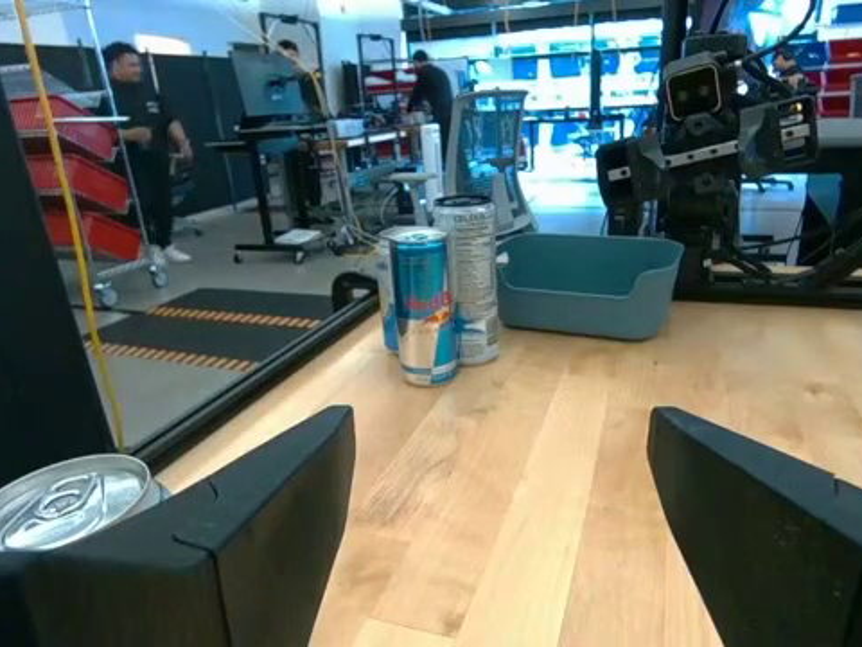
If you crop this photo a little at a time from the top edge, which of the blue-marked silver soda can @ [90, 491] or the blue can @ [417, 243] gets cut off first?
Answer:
the blue can
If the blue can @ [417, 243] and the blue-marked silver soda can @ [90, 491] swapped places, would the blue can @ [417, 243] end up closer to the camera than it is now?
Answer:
yes
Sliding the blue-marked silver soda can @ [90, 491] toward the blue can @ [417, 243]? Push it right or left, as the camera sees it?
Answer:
right
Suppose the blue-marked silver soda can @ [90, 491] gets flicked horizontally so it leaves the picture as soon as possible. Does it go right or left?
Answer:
left
